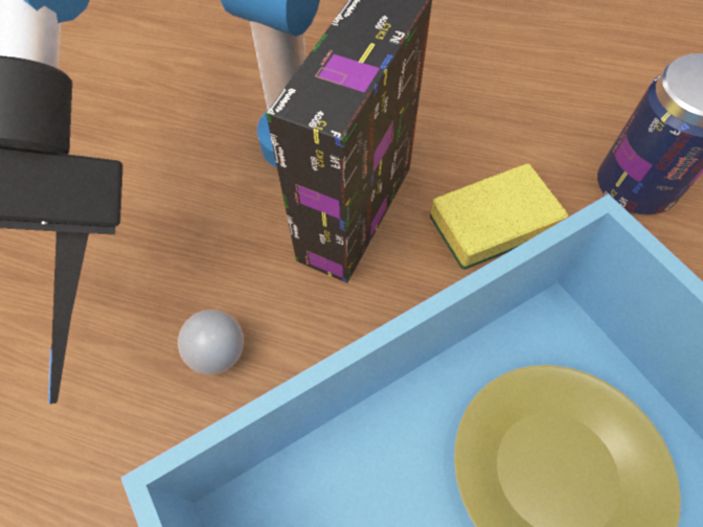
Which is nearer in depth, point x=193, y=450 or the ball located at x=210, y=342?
It looks like point x=193, y=450 is nearer.
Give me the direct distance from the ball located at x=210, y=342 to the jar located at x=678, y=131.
That's roughly 0.420 m.
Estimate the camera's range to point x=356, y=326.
Close to 0.507 m.
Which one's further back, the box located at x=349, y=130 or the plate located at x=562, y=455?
My answer is the plate.
